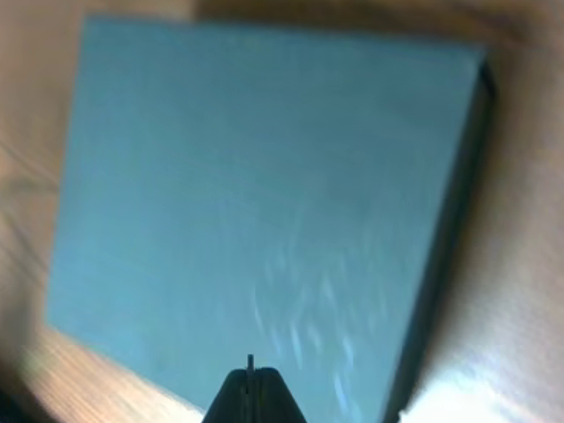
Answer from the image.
range to pixel (256,263) = 215 mm
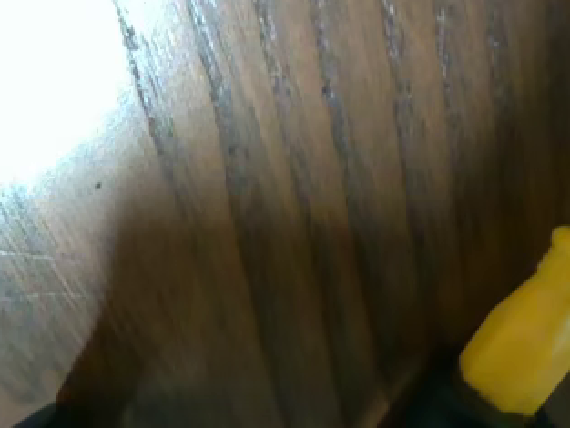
range to pixel (549,303) = 75 mm
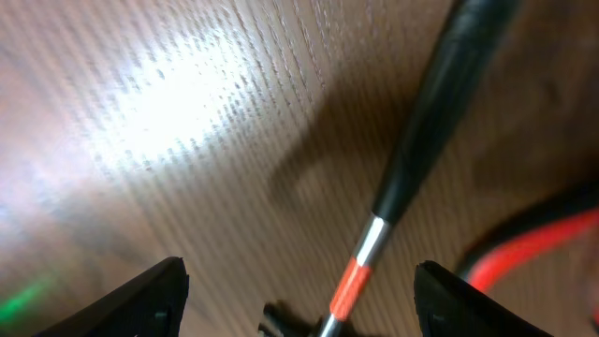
range to pixel (240,183) = 130 mm
